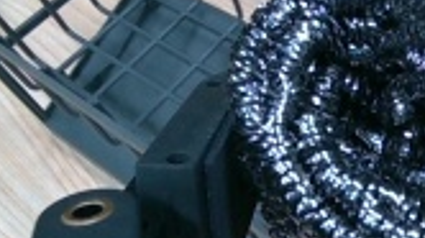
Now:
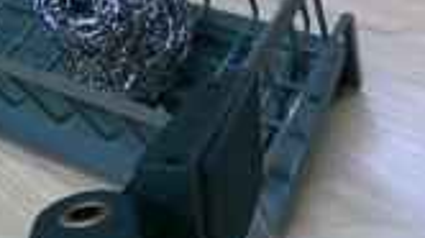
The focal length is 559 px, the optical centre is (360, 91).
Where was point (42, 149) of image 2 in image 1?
hidden
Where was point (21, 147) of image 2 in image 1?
hidden
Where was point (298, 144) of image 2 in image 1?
out of view
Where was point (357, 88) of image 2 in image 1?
out of view
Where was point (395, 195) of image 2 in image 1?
out of view
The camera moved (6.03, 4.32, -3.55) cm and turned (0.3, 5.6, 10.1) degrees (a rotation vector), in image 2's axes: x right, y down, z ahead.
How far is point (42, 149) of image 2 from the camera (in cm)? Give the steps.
Match in image 1: hidden, so can't triangulate
Depth ≈ 26.6 cm
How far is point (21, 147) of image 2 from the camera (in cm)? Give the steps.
Match in image 1: hidden, so can't triangulate
Depth ≈ 27.7 cm
